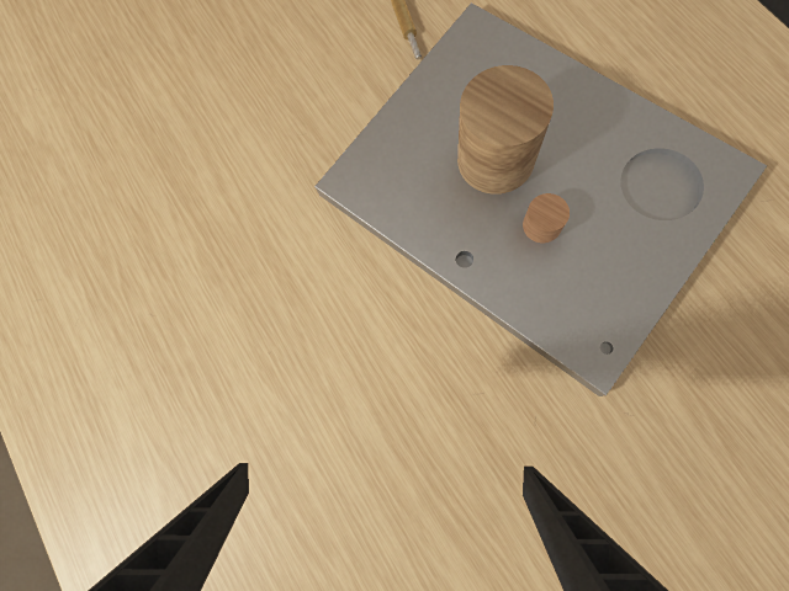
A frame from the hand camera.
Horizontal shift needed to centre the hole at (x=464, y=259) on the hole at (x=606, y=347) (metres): 0.082
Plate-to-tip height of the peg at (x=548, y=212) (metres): 0.017
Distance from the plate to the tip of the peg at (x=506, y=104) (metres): 0.048
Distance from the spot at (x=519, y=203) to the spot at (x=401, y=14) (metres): 0.145
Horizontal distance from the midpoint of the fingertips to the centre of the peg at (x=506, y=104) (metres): 0.164
